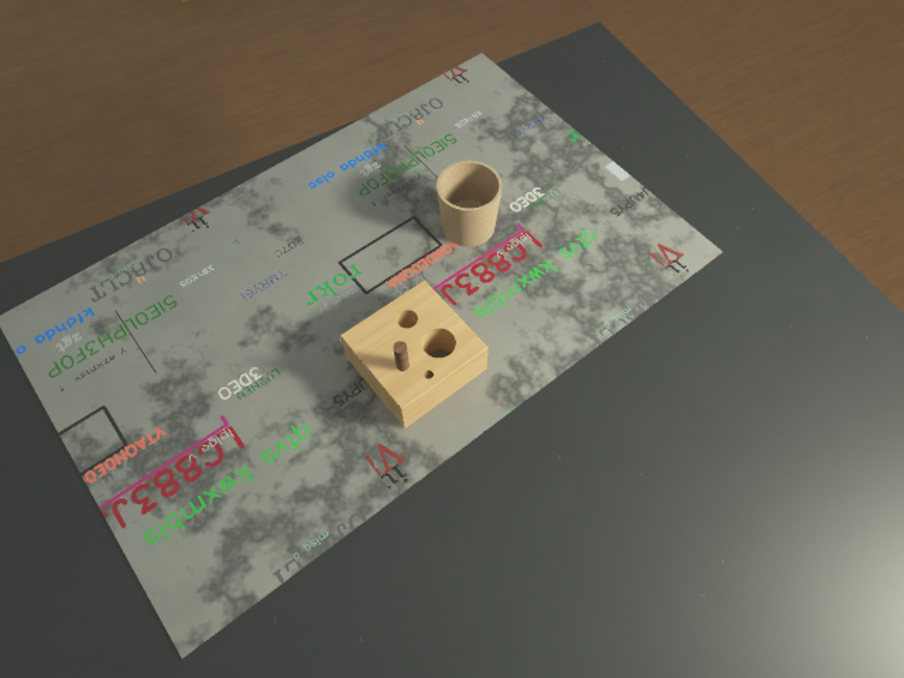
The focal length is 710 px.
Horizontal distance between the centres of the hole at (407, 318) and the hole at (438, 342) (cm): 2.9
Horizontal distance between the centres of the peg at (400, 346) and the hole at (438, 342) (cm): 2.9
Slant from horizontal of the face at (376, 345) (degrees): 0
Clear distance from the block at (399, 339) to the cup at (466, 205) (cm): 5.6
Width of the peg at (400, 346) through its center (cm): 0.9
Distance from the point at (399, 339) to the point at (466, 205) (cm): 14.4
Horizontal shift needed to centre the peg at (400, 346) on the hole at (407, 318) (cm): 3.6
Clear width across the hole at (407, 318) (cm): 1.5
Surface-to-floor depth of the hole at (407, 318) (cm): 1.7
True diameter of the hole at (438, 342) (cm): 2.3
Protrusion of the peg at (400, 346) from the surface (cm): 2.5
